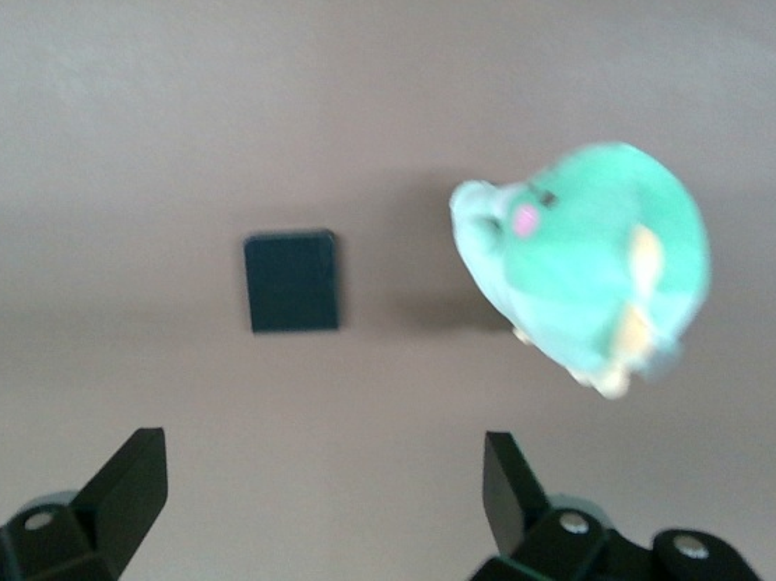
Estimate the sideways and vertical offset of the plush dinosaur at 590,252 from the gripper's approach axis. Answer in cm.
12.2 centimeters right, 4.6 centimeters up.
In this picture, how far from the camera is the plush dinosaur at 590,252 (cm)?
26.4 centimeters.
